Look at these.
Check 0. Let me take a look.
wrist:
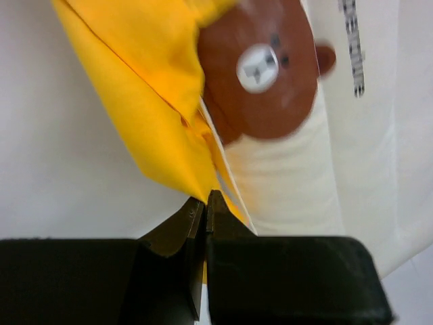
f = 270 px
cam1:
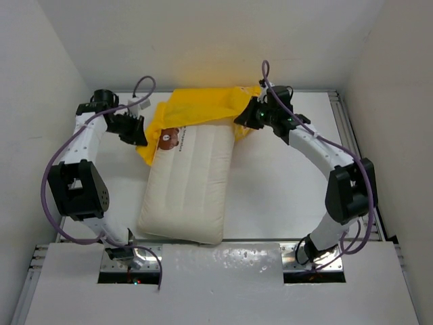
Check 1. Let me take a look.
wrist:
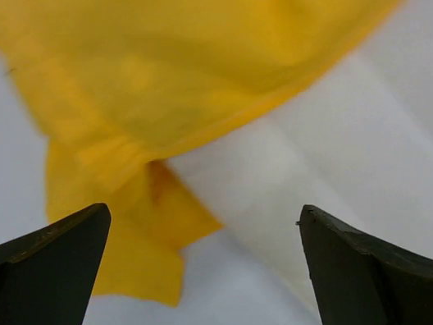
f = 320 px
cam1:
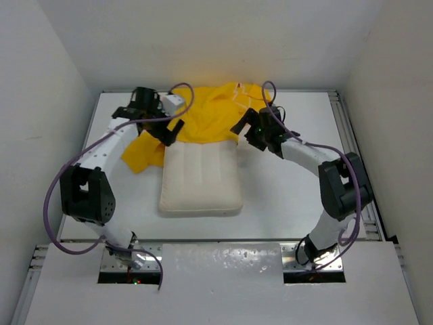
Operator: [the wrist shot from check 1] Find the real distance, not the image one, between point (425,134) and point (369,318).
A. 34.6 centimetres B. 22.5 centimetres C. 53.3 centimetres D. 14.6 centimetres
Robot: B
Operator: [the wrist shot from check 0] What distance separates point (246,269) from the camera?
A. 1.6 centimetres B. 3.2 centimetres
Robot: B
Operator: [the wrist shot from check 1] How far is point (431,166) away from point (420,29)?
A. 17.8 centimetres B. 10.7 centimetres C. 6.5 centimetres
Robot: B
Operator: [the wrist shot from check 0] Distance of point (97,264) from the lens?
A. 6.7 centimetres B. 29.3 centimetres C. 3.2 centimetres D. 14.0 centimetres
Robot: C
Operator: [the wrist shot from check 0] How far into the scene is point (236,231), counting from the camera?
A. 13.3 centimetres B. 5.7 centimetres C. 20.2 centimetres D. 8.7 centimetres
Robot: D
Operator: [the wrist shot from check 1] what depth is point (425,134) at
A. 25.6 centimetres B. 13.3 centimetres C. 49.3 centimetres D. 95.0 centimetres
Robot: A
